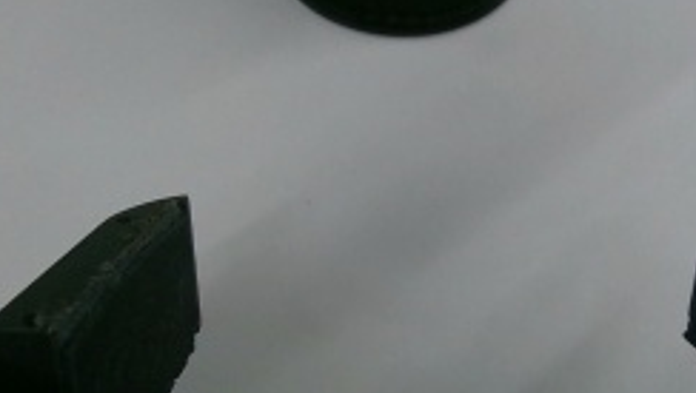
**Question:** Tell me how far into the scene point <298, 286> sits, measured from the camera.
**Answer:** 0.156 m

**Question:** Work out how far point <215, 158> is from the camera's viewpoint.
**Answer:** 0.174 m

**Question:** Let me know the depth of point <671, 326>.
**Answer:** 0.147 m

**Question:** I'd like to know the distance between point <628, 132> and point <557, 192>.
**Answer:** 0.030 m

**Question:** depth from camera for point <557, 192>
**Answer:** 0.165 m

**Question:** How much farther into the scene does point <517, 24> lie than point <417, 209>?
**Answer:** 0.028 m

